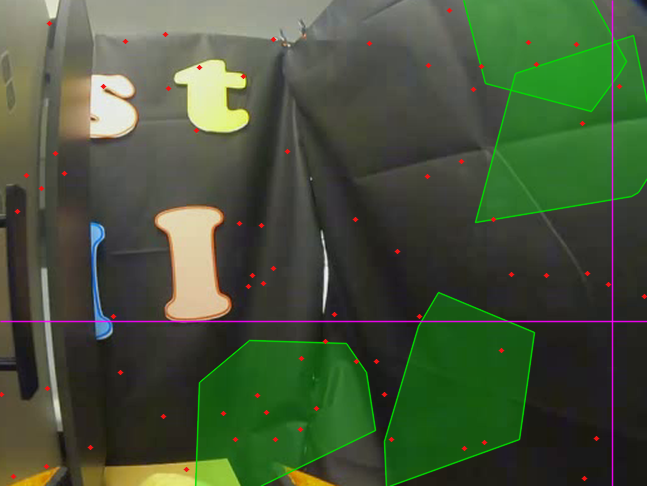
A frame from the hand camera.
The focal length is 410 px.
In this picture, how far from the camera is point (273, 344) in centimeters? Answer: 101.4 cm
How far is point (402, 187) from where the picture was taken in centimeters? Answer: 73.2 cm
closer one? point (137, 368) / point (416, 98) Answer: point (416, 98)
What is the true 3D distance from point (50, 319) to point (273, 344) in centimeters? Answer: 72.8 cm
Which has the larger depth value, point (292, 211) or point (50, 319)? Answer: point (292, 211)
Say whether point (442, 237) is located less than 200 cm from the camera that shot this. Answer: yes
